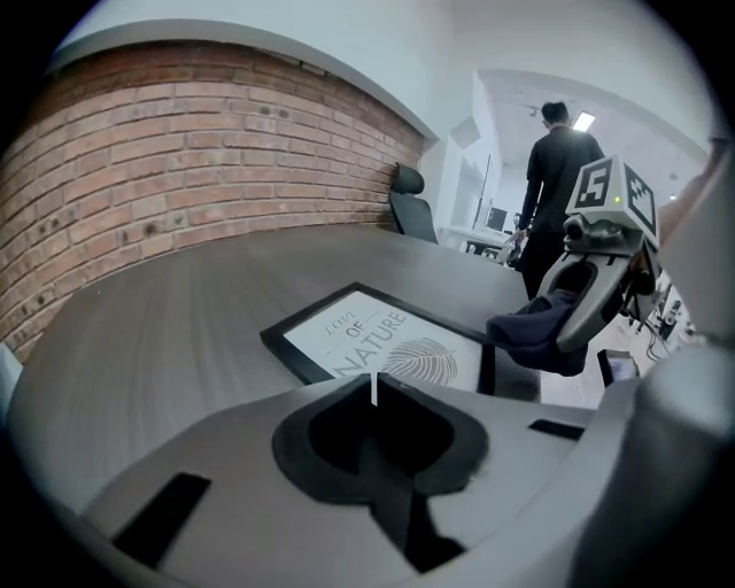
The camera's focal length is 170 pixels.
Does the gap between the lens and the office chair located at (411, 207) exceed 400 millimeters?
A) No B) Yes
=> B)
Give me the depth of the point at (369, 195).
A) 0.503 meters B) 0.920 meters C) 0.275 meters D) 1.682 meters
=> B)
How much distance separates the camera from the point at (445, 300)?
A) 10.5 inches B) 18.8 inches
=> A)
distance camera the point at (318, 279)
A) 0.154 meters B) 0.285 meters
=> B)
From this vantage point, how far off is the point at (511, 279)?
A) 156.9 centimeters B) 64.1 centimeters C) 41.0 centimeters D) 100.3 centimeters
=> C)
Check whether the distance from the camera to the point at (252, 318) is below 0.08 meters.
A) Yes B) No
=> B)
